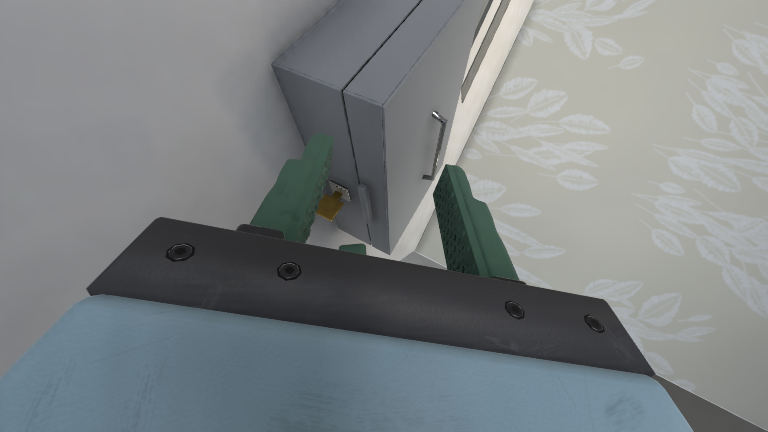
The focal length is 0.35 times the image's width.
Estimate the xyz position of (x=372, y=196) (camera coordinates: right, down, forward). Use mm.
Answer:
(-10, -18, 263)

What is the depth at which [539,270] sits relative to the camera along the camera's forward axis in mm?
1289

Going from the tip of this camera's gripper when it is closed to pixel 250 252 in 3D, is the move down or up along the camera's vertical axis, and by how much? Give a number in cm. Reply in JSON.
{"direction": "down", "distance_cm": 3.3}

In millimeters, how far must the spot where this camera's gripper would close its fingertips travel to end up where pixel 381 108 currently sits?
38

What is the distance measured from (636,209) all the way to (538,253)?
16.25 inches

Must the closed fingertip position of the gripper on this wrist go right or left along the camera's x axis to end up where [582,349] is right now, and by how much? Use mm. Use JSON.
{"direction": "right", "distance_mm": 41}

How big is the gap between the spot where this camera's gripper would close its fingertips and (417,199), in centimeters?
23.7

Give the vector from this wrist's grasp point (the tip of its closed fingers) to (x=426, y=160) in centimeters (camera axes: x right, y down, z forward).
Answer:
(4.6, -3.7, 17.5)

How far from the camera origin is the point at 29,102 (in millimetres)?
100

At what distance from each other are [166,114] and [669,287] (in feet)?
5.402

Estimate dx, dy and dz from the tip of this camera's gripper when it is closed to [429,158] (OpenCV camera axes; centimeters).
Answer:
(5.1, -4.1, 18.5)

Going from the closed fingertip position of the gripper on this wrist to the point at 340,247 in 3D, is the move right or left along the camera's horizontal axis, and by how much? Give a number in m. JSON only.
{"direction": "left", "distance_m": 0.035}

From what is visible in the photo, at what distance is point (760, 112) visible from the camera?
3.598ft

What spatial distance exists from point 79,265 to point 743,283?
5.917 ft

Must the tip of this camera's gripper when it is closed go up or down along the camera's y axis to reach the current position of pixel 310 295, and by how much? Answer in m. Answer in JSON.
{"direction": "down", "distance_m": 0.041}

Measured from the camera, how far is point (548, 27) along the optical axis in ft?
4.241

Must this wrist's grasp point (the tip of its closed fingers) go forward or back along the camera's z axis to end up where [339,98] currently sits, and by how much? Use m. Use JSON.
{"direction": "forward", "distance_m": 0.024}

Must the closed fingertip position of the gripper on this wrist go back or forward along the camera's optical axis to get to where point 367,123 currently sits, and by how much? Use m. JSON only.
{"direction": "forward", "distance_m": 0.030}

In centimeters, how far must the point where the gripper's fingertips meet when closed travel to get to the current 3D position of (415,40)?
9.7

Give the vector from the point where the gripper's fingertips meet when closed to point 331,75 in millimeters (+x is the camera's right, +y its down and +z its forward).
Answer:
(-33, -59, 24)
